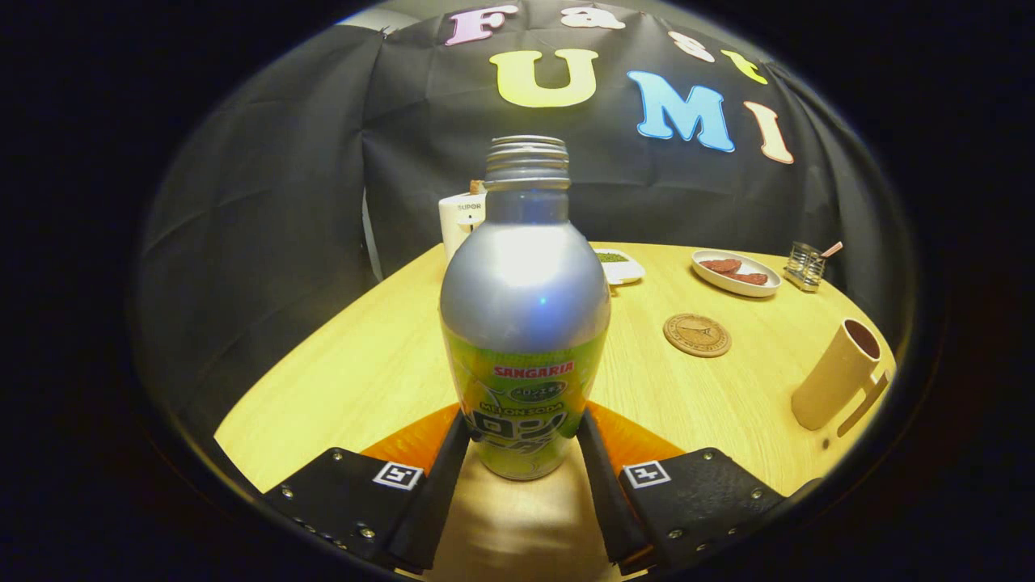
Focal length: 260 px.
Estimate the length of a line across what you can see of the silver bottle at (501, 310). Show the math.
Physical span ~ 5.7 cm
Endpoints: (441, 318), (610, 296)
Apparent span = sqrt((610 - 441)**2 + (318 - 296)**2) = 170 px
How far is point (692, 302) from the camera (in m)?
0.359
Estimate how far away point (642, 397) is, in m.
0.215
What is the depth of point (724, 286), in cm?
36.7
